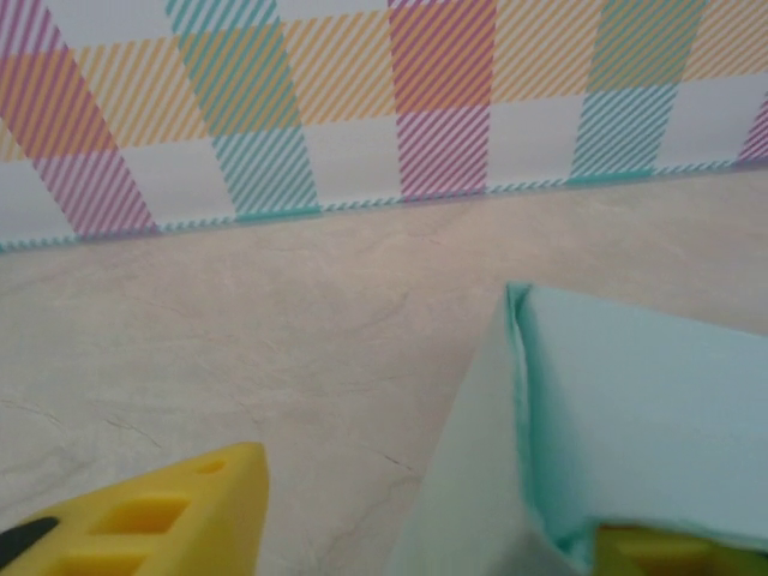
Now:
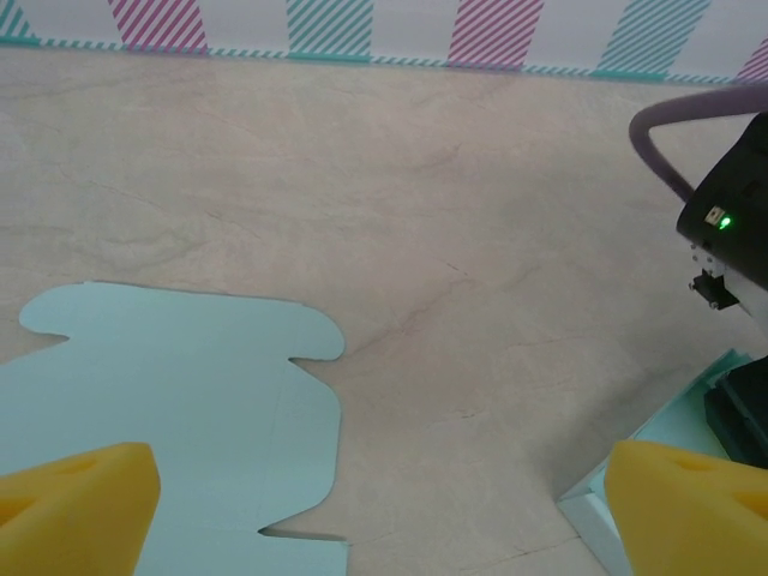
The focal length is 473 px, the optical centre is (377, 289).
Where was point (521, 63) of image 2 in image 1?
[483, 185]
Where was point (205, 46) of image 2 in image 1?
[153, 223]
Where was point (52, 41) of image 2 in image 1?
[11, 243]
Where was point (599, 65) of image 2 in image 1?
[572, 172]
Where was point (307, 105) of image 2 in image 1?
[242, 271]
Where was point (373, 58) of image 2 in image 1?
[323, 207]
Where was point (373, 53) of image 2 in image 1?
[322, 202]
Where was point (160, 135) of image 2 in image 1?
[80, 329]
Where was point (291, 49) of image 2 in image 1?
[237, 212]
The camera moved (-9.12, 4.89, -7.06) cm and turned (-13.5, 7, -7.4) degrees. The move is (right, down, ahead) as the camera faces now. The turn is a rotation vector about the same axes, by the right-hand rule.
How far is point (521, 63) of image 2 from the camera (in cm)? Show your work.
Match in image 1: (483, 185)
Lens distortion: small
Corrected for the turn = (483, 185) rotated by (13.5, -7, 7.4) degrees = (450, 76)
Shift in x = 450 - 521 = -71 px
Pixels from centre = 450 - 377 = 73 px
Depth = (focal length * move right - pixels from centre * move ahead) / shift = (473 * (-9.12) - 73 * (-7.06)) / (-71) = (-4313.76 - (-515.38)) / (-71) = -3798.38 / (-71) = 53.5 cm
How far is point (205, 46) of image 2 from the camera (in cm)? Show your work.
Match in image 1: (153, 223)
Lens distortion: small
Corrected for the turn = (153, 223) rotated by (13.5, -7, 7.4) degrees = (77, 56)
Shift in x = 77 - 205 = -128 px
Pixels from centre = 77 - 377 = -300 px
Depth = (focal length * move right - pixels from centre * move ahead) / shift = (473 * (-9.12) - (-300) * (-7.06)) / (-128) = (-4313.76 - 2118) / (-128) = -6431.76 / (-128) = 50.2 cm
